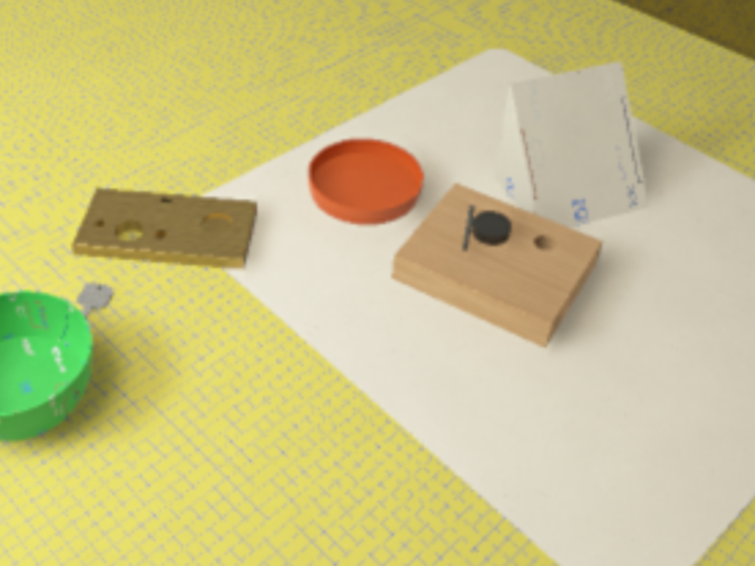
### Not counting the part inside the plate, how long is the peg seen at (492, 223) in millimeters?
10

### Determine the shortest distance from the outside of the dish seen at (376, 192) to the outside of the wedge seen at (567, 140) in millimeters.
67

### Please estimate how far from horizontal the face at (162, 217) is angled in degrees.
0

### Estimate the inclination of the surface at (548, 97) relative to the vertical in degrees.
39

